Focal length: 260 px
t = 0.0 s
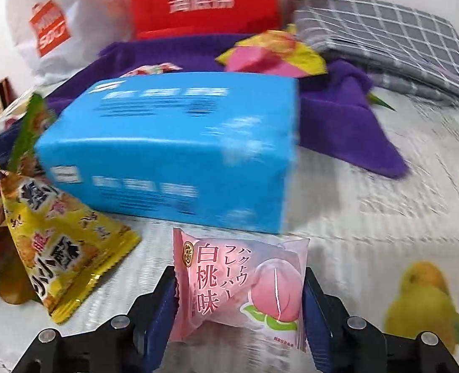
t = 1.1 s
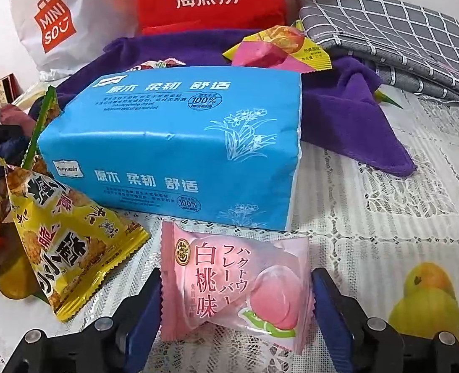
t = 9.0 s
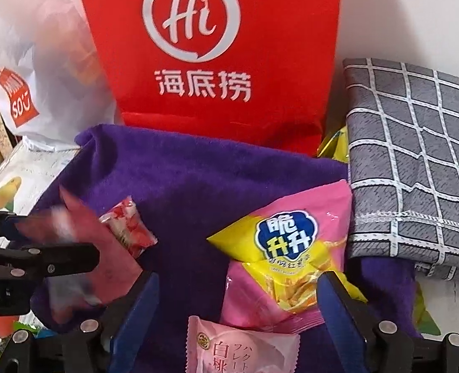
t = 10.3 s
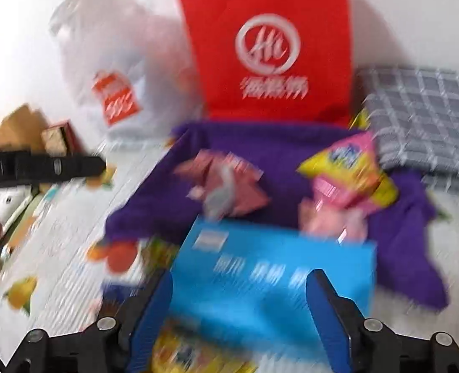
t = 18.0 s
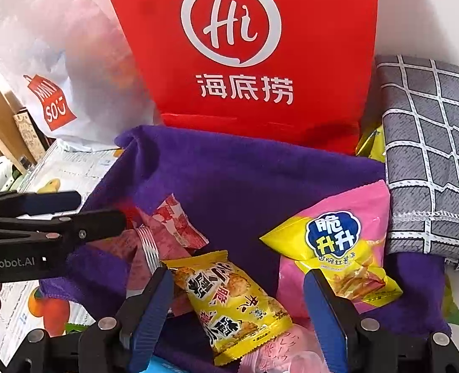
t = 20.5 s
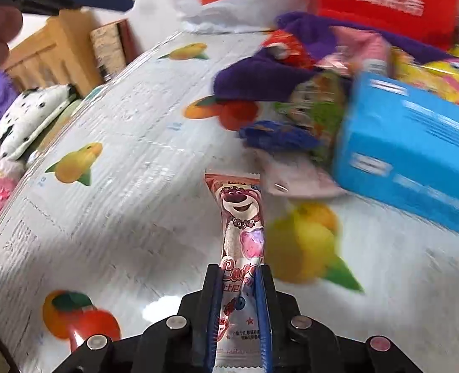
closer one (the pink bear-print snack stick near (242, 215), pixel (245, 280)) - pixel (245, 280)
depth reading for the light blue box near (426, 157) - 12.4 cm
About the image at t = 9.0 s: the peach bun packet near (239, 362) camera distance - 12.3 cm
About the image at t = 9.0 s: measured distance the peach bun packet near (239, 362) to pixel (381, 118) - 22.6 cm
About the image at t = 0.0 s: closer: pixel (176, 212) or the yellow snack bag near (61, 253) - the yellow snack bag near (61, 253)
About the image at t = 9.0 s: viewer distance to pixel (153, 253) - 20.5 cm
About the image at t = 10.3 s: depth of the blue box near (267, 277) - 17.2 cm
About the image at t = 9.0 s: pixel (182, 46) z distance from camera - 19.2 cm
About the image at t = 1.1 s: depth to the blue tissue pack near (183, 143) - 10.9 cm
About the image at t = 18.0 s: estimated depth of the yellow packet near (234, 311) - 15.0 cm
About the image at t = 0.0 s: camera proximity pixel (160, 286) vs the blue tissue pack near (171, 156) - pixel (160, 286)
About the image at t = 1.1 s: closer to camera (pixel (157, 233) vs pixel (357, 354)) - pixel (357, 354)
